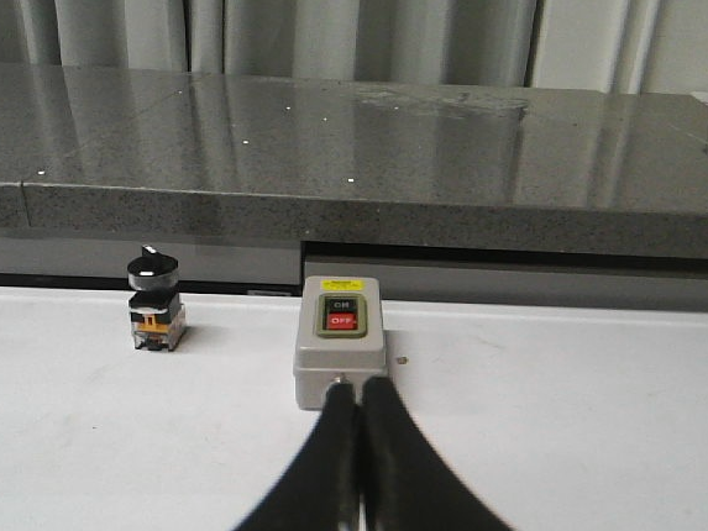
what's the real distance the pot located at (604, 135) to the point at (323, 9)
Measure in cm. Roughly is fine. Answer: not in this picture
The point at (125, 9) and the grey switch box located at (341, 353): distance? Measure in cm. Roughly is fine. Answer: 90
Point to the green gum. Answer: not visible
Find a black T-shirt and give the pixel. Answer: not in the image
